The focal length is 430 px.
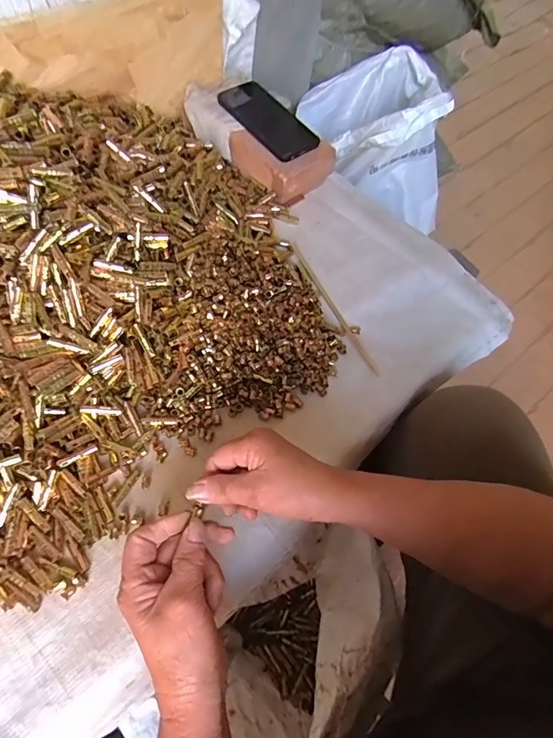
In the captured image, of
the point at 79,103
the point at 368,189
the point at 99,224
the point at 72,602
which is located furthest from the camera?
the point at 368,189

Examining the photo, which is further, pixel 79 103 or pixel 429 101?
pixel 429 101

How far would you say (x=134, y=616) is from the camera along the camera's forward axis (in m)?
0.303

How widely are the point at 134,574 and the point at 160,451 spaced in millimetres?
149

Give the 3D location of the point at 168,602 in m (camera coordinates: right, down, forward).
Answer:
(-0.076, 0.165, 0.302)

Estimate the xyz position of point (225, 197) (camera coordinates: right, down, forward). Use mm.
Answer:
(-68, -227, 564)

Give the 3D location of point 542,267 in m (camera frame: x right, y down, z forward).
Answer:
(0.770, -0.292, 1.236)

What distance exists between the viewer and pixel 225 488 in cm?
34.8

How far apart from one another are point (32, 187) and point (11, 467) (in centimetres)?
26.7

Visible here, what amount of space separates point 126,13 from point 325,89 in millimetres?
426

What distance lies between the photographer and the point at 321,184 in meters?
0.662

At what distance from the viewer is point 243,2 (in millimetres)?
591

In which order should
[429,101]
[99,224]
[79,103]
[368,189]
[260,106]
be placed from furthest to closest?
1. [368,189]
2. [260,106]
3. [429,101]
4. [79,103]
5. [99,224]

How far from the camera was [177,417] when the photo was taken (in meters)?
0.470

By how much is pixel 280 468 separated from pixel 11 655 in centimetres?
28.0

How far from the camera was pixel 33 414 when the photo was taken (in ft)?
1.368

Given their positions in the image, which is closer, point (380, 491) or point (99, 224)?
point (380, 491)

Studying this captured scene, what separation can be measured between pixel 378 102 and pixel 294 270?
1.727 ft

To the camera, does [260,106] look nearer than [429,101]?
No

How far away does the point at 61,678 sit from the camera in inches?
14.02

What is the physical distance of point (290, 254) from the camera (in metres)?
0.587

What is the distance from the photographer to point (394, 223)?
2.131ft

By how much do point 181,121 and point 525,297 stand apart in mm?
1109
